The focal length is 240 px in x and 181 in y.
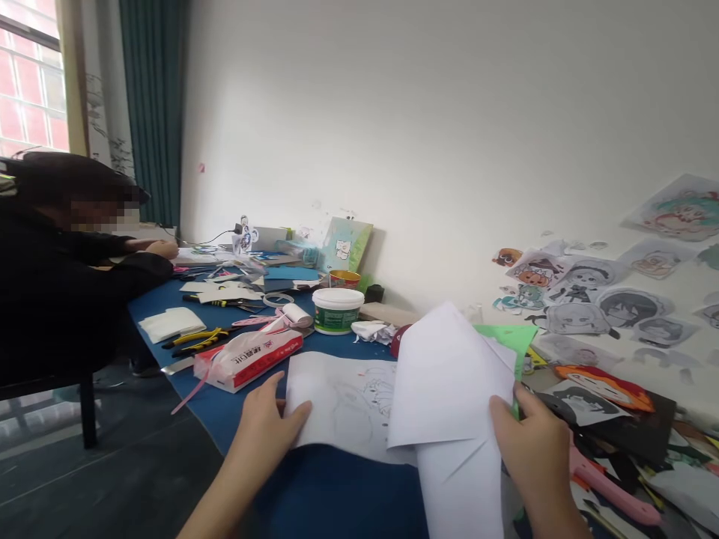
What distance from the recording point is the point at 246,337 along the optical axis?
0.408 meters

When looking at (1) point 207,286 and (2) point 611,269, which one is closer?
(2) point 611,269

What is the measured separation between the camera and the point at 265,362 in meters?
0.420

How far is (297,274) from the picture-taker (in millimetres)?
881

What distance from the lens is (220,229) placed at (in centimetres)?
162.6

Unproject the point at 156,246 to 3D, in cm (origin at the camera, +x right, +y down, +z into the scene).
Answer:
(-65.6, -10.2, 80.7)

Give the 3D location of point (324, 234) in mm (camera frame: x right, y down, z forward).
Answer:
(-146, -200, 1033)

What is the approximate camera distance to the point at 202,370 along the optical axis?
0.392 metres

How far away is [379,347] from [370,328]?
6.2 centimetres

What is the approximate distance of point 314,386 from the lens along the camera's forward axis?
371mm

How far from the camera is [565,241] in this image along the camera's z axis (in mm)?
552

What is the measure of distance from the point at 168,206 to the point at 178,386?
2289 millimetres

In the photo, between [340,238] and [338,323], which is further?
[340,238]

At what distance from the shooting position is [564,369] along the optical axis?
0.531 m

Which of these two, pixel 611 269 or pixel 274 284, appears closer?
pixel 611 269

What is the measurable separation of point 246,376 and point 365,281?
58.4 cm

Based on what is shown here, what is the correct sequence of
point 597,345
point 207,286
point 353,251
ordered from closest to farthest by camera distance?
point 597,345 → point 207,286 → point 353,251

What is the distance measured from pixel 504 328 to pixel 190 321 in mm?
634

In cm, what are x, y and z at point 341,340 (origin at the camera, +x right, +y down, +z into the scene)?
(-4.2, 22.1, 56.3)

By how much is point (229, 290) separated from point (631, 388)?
40.29 inches

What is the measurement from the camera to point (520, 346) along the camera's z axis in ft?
1.073

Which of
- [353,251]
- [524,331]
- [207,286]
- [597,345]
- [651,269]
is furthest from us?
[353,251]

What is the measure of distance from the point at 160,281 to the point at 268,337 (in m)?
0.524
